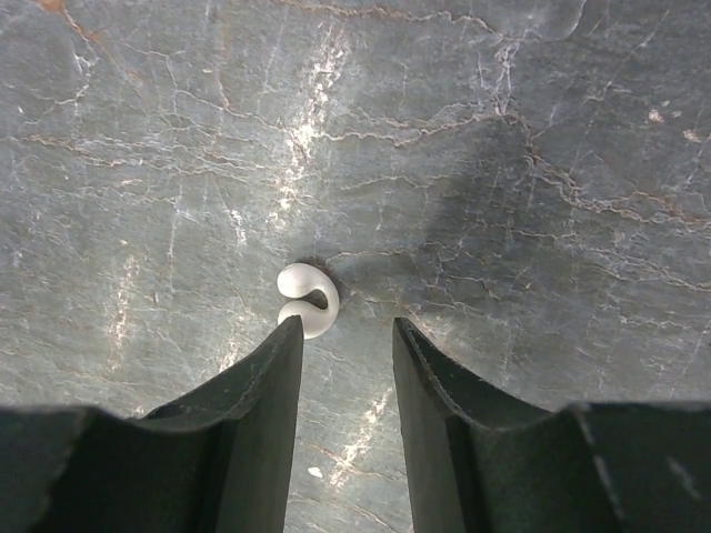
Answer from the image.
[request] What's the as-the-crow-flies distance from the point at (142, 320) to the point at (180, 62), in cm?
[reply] 11.4 centimeters
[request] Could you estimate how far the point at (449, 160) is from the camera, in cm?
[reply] 13.2 centimeters
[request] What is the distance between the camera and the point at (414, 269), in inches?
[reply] 5.9 inches
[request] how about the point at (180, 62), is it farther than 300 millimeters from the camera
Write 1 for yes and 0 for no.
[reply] 0
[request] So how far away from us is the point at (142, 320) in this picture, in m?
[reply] 0.198 meters
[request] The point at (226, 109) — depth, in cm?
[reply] 14.5 centimeters
